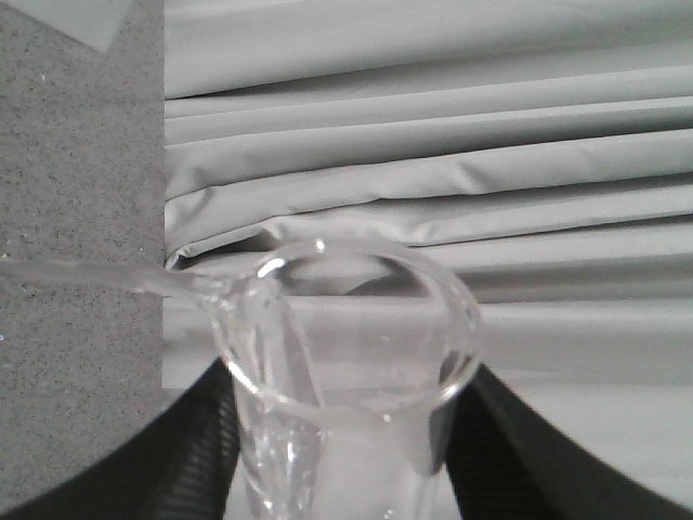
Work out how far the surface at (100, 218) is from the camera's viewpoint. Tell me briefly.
The depth is 0.494 m.
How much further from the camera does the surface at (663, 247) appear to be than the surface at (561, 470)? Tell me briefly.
Depth difference is 0.463 m.
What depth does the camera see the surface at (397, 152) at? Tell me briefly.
0.575 m or so.
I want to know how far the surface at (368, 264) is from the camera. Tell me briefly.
Roughly 0.118 m from the viewpoint.
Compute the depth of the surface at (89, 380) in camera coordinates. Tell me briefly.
Maybe 0.471 m.
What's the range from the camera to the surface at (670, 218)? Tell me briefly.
0.545 m or so.
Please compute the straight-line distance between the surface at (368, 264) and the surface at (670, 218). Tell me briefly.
I get 0.536 m.
